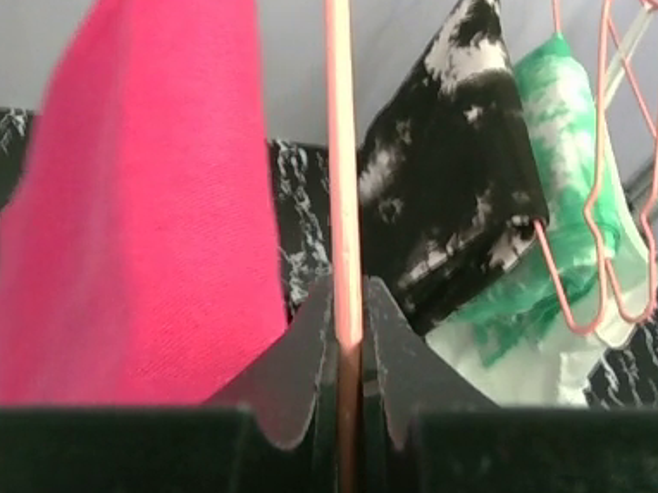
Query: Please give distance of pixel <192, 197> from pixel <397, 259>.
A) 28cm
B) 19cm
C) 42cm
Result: C
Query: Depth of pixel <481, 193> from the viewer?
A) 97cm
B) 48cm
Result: B
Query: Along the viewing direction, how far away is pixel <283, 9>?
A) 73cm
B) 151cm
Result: A
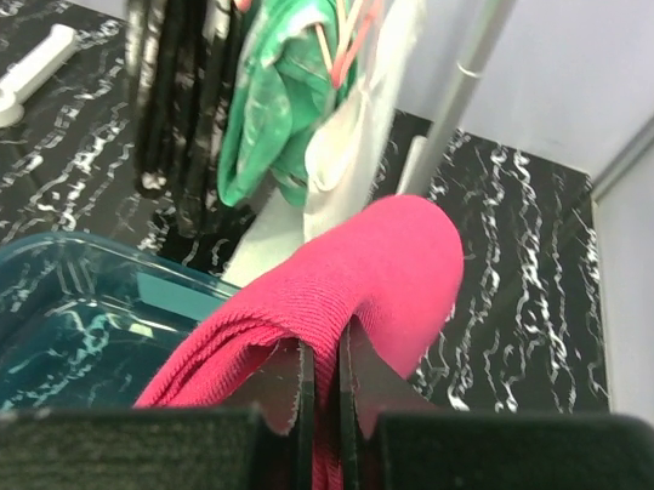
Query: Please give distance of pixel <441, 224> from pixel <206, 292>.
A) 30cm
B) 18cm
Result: A
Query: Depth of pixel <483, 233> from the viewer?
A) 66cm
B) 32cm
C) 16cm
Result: A
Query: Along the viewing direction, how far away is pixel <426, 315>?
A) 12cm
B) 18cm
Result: B
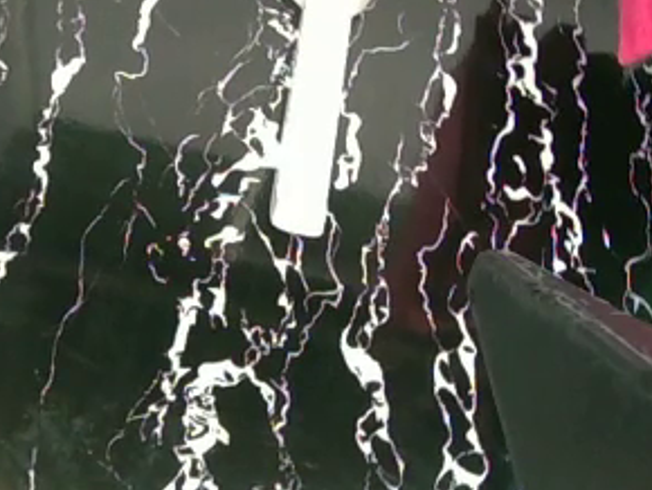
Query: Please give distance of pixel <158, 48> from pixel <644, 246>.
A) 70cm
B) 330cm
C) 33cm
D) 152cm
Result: C
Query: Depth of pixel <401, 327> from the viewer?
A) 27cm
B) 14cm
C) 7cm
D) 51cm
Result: D
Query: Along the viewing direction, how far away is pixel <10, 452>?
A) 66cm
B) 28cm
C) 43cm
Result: C
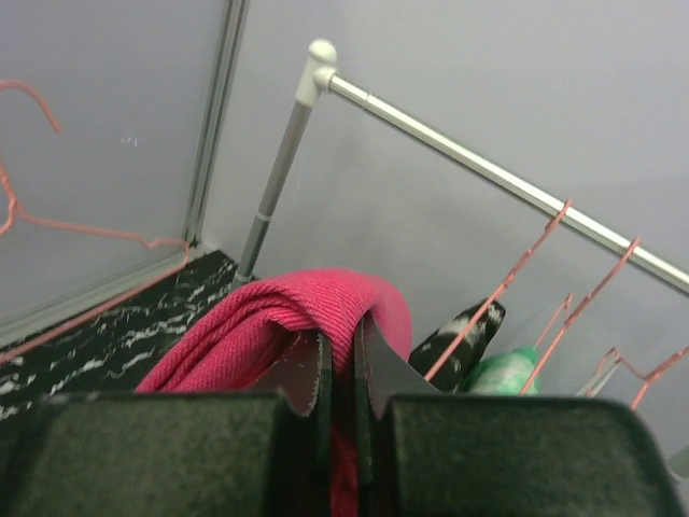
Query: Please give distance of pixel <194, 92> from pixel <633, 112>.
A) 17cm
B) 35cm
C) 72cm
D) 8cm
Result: C
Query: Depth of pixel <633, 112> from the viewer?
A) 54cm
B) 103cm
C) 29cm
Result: A
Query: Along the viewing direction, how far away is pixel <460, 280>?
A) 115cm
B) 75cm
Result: B
